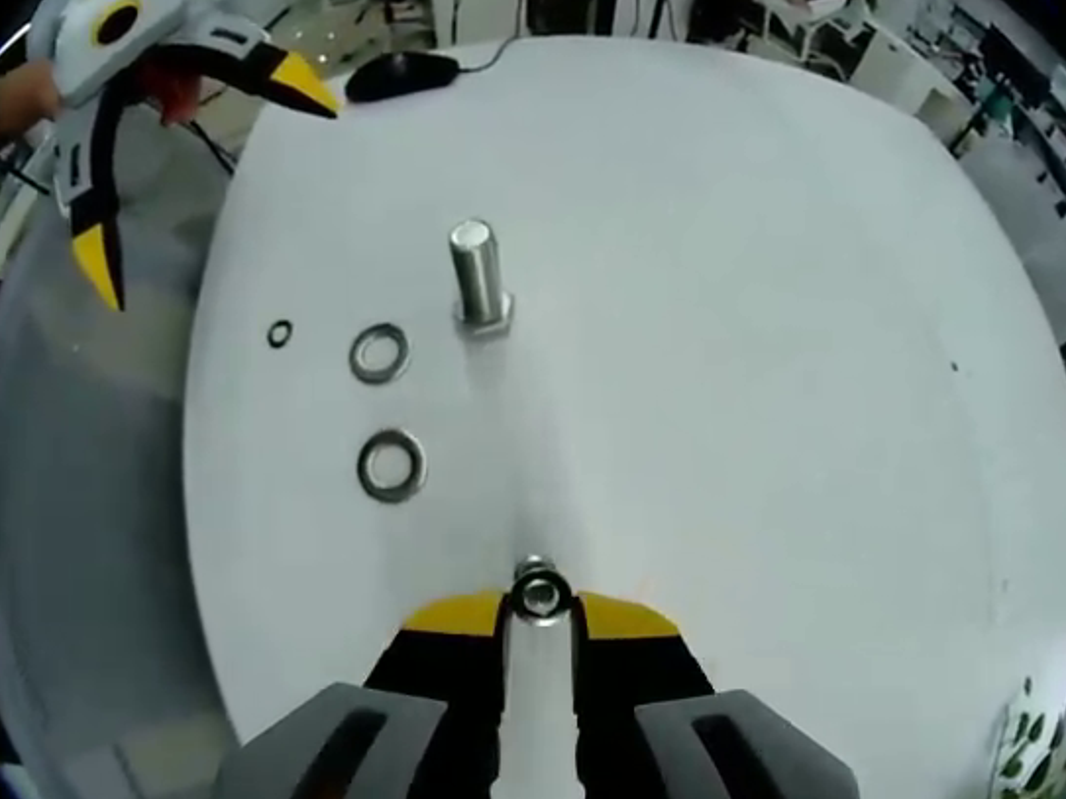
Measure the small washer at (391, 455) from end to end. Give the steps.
True size ≈ 3.7 cm
Edges: (391, 428), (391, 503)
Apparent size = 503 − 428 = 75 px
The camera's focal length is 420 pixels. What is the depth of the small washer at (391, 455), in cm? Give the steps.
Depth = focal length × true size ÷ apparent size = 420 × 3.7 ÷ 75 = 20.7 cm
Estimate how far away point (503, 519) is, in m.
0.19
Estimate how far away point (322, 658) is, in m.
0.17
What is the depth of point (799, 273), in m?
0.23
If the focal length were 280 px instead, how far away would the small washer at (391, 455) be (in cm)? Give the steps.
Depth = focal length × true size ÷ apparent size = 280 × 3.7 ÷ 75 = 13.8 cm
